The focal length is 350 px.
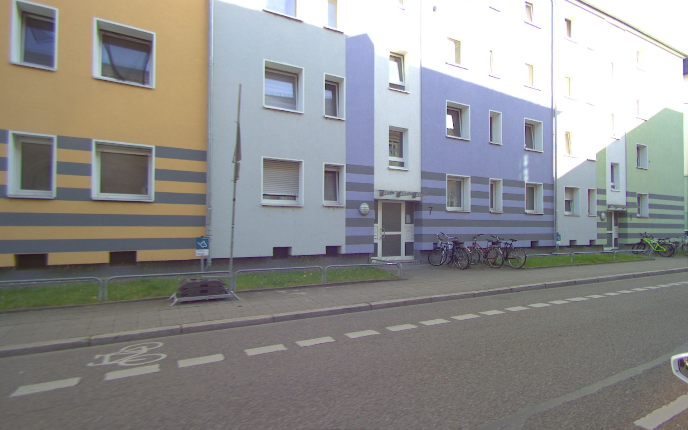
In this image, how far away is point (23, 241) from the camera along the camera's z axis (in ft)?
24.9

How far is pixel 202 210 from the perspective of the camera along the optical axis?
9.50 meters

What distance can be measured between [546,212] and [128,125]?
1674cm

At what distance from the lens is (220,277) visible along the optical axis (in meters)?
8.31

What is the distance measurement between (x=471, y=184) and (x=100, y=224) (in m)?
12.4

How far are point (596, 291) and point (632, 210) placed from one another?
16.1 m

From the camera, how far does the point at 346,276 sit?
351 inches

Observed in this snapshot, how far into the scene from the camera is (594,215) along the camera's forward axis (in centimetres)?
1834

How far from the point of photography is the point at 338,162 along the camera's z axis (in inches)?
460

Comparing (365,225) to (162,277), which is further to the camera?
(365,225)

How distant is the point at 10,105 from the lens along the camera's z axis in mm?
7512

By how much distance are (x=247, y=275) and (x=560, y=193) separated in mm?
15442

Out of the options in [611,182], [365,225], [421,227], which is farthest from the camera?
[611,182]

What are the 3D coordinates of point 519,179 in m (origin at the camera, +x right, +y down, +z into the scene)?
(7.63, -1.60, 15.55)

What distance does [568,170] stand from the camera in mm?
17348

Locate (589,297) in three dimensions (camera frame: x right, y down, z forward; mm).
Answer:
(5149, 1624, 7462)

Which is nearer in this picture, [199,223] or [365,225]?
[199,223]

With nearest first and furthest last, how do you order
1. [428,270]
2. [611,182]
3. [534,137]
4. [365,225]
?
[428,270] → [365,225] → [534,137] → [611,182]

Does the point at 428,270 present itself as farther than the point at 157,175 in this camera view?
Yes

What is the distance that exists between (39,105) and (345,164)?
25.3 feet

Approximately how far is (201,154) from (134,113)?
176cm

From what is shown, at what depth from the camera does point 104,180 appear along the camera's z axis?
8.67 meters

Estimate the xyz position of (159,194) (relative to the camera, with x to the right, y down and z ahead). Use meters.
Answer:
(-4.75, -0.57, 8.94)
